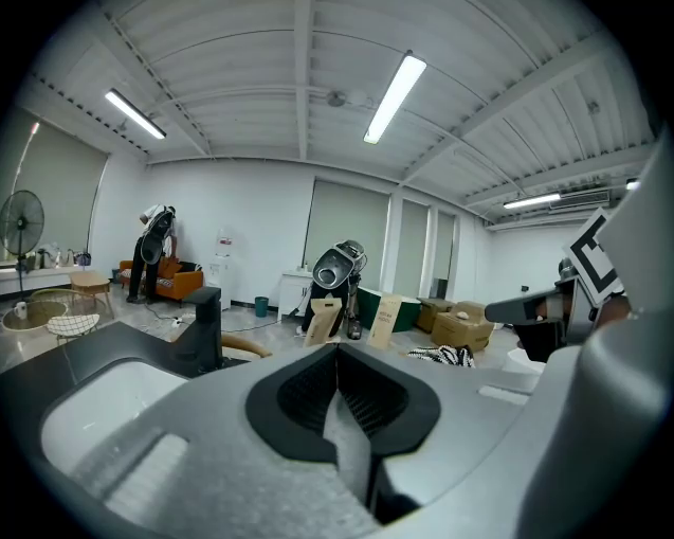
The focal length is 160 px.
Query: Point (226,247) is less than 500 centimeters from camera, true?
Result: Yes
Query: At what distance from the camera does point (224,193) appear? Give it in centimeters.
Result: 245.3 centimeters
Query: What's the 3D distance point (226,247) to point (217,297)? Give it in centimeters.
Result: 258.1 centimeters
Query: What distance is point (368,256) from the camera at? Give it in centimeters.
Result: 311.7 centimeters
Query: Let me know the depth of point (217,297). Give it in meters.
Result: 0.266 meters
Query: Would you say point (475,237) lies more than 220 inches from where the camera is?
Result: No
